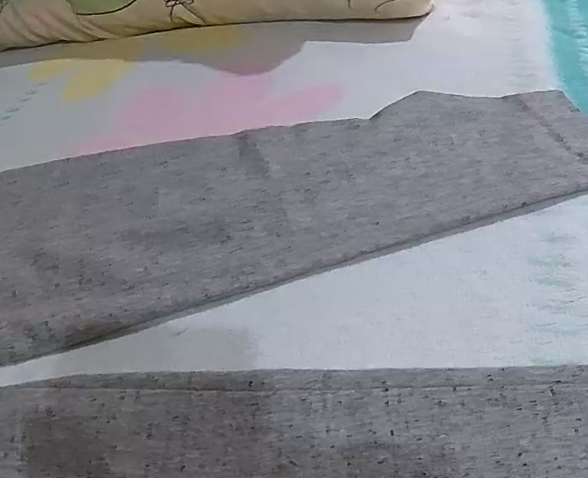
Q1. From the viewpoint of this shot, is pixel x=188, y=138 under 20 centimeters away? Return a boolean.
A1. False

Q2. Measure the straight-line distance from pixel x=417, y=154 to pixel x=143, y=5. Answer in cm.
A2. I get 38.3 centimeters.

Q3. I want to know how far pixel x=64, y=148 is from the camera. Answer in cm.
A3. 46.2 centimeters, roughly.

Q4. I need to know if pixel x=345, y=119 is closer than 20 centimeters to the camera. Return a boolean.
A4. False

